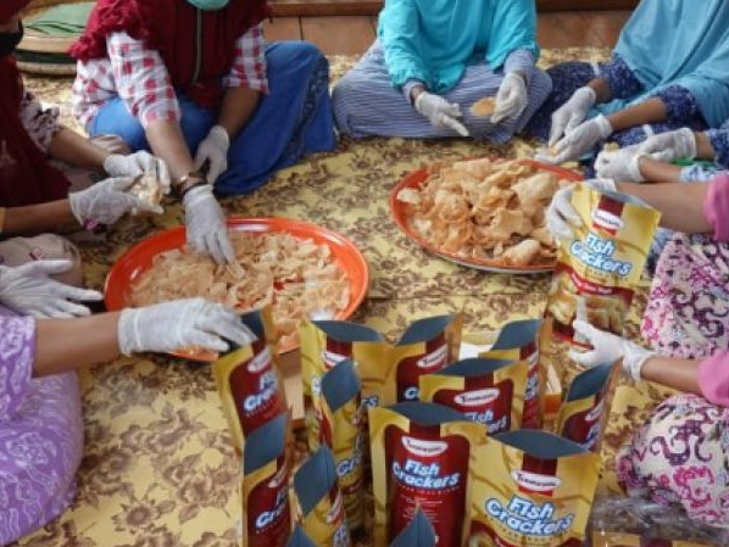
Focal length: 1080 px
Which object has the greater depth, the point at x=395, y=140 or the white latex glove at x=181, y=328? That's the point at x=395, y=140.
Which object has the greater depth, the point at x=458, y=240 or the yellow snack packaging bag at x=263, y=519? That's the point at x=458, y=240.
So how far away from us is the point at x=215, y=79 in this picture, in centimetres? Approximately 240.9 cm.
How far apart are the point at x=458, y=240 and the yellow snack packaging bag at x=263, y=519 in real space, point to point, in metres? Looks like 0.877 m.
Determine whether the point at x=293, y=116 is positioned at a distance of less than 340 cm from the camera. Yes.
